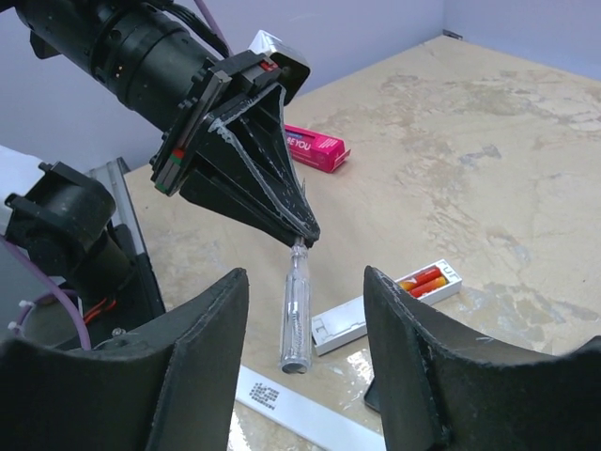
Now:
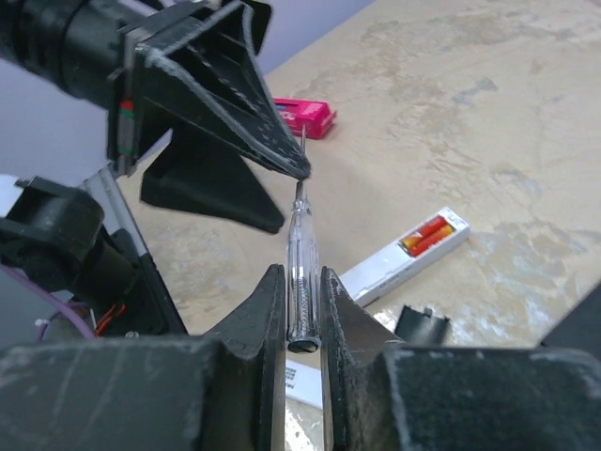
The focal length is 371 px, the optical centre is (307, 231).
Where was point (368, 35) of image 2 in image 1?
[388, 84]
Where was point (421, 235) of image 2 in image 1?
[415, 281]
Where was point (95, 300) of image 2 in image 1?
[87, 290]
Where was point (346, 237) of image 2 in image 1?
[343, 271]
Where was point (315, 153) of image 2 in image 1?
[324, 185]
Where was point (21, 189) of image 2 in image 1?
[43, 172]
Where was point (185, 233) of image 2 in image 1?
[186, 240]
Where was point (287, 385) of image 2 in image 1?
[269, 406]
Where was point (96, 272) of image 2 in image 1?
[95, 264]
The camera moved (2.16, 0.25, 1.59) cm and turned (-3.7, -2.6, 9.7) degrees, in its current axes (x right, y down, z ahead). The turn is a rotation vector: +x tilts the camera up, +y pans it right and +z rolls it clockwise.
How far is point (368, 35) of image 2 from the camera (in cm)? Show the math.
Match in image 1: (388, 84)
Lens distortion: small
With the camera's turn undone = (388, 84) rotated by (3.7, 2.6, -9.7) degrees = (379, 40)
Shift in x = 379 - 368 = 11 px
Pixels from centre = 379 - 307 = 72 px
Depth = (focal length × move right - pixels from centre × move ahead) / shift = (371 × 2.16 - 72 × 1.59) / 11 = (801.36 - 114.48) / 11 = 686.88 / 11 = 62.4 cm
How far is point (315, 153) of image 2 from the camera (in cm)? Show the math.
Match in image 1: (324, 185)
Lens distortion: small
With the camera's turn undone = (324, 185) rotated by (3.7, 2.6, -9.7) degrees = (331, 157)
Shift in x = 331 - 315 = 16 px
Pixels from centre = 331 - 307 = 24 px
Depth = (focal length × move right - pixels from centre × move ahead) / shift = (371 × 2.16 - 24 × 1.59) / 16 = (801.36 - 38.16) / 16 = 763.2 / 16 = 47.7 cm
